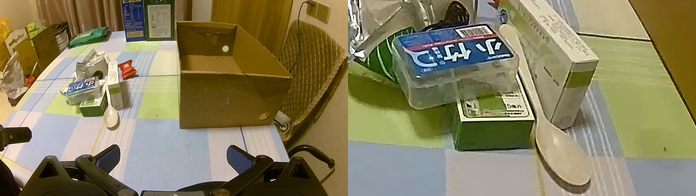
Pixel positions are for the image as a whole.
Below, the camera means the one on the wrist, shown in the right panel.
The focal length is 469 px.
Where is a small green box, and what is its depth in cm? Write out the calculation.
Position in the image: (492, 121)
Opposite edges: (453, 117), (532, 112)
Apparent size = sqrt((532 - 453)^2 + (117 - 112)^2) = 79 px
True size ≈ 5.7 cm
Distance from the camera = focal length * true size / apparent size = 469 * 5.7 / 79 = 33.8 cm
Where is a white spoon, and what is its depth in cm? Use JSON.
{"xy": [557, 134], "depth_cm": 34.9}
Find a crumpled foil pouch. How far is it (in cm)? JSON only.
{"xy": [372, 15], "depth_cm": 39.7}
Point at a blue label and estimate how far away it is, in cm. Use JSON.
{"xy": [457, 63], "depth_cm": 31.6}
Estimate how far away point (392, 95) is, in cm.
37.1
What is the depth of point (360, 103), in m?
0.36
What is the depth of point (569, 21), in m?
0.48
